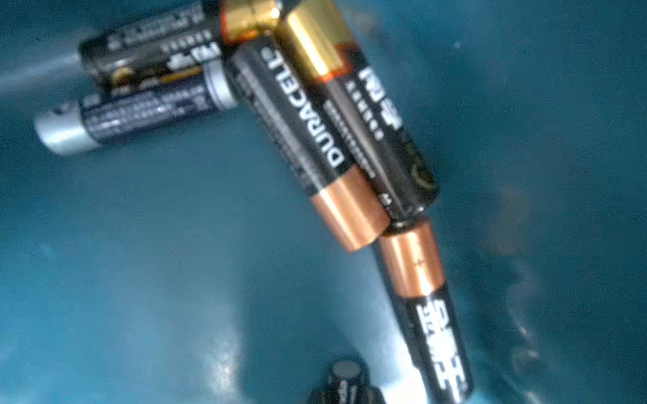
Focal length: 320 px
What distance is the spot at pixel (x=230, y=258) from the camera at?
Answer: 0.087 m
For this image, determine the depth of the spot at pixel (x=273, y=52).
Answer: 0.071 m
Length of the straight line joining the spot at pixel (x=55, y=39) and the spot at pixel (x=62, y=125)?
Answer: 0.019 m
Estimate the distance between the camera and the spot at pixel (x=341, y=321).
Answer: 0.089 m
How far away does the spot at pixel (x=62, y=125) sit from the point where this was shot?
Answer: 0.079 m
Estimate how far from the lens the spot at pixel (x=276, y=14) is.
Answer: 0.071 m
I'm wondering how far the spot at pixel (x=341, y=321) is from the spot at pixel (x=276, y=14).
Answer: 0.073 m
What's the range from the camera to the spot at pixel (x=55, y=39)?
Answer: 0.081 m
